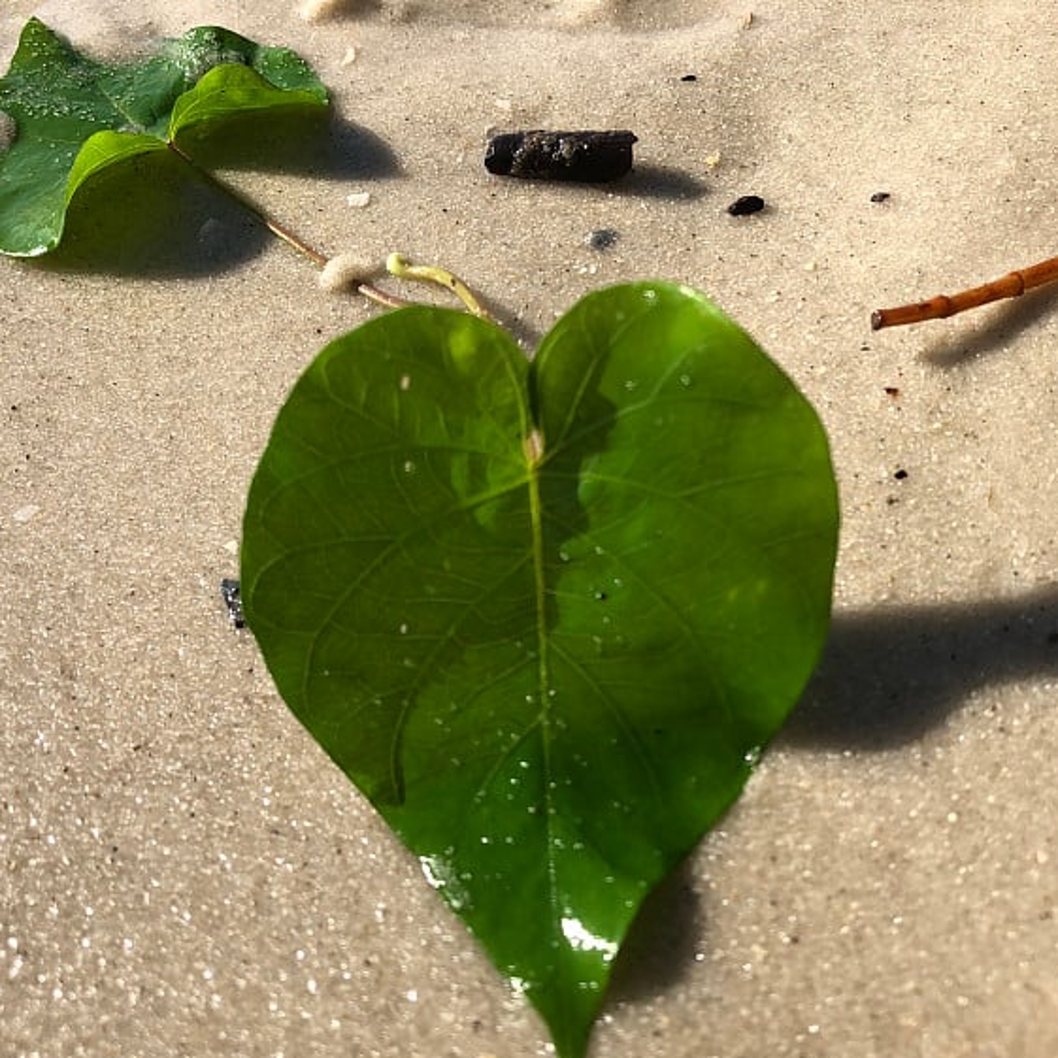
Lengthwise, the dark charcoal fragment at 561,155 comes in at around 0.8 in.
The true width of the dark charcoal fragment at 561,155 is 0.3 in.
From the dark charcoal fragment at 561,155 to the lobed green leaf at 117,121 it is 2.7 in.
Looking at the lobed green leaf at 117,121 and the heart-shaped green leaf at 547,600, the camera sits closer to the heart-shaped green leaf.
